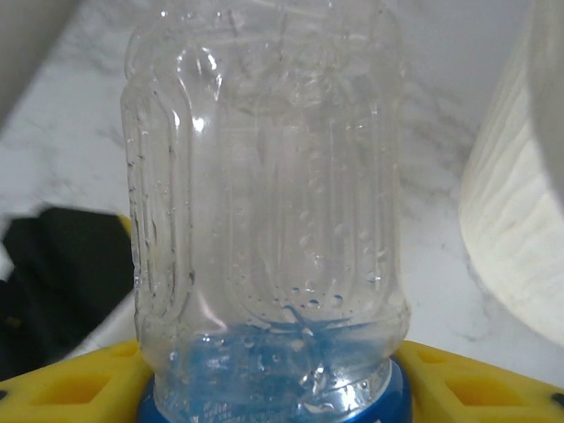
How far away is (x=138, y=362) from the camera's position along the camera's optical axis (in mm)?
75

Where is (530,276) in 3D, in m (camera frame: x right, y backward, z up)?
(0.137, -0.198, -0.036)

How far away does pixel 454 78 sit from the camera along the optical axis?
0.343 m

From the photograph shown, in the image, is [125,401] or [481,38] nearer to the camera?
[125,401]

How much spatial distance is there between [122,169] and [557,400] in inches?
15.98

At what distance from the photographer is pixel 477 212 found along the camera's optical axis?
23.9 cm

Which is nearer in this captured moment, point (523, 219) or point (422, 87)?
point (523, 219)

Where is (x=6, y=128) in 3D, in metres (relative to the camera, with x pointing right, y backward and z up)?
(-0.355, -0.459, 0.108)

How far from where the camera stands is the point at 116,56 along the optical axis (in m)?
0.459

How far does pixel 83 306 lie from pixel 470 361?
0.474 feet

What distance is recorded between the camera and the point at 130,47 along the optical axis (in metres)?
0.424

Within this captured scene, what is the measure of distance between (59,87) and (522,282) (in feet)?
1.766

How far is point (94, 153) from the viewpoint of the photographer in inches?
16.13

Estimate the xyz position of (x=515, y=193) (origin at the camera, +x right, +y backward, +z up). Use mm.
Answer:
(112, -172, 9)

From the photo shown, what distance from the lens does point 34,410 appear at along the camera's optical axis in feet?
0.189

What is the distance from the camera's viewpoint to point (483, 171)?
21.4 cm

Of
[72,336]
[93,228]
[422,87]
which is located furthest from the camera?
[422,87]

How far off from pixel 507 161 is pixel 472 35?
0.811ft

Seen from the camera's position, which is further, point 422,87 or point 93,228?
point 422,87

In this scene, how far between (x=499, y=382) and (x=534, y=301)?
185 mm

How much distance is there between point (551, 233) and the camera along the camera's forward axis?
0.510 feet

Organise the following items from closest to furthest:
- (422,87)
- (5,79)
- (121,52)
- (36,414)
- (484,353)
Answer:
(36,414), (484,353), (422,87), (121,52), (5,79)

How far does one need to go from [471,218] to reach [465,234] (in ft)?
0.095
